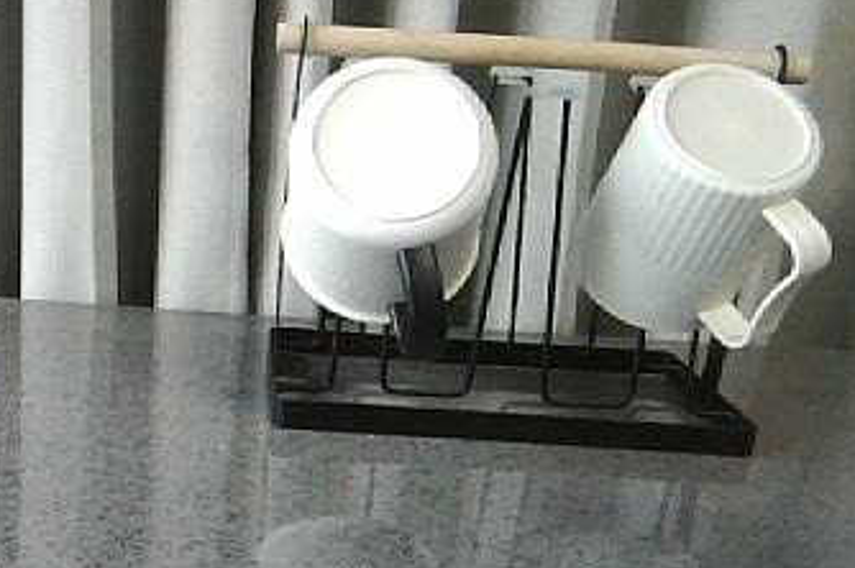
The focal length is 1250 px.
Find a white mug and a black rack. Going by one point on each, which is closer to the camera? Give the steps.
White mug: pixel (718, 154), depth: about 52.5 cm
Black rack: pixel (336, 374), depth: about 64.7 cm
Depths: 52.5 < 64.7
Closer to the camera: white mug
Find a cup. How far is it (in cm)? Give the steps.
Location: (392, 144)
Edges: (355, 318), (414, 59)
Apparent size = sqrt((414 - 355)^2 + (318 - 59)^2) = 266 px
True size: about 11.3 cm
Distance = focal length * true size / apparent size = 1250 * 11.3 / 266 = 53.1 cm
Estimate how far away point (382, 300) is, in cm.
55.0
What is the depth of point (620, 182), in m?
0.55
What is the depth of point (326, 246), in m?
0.54
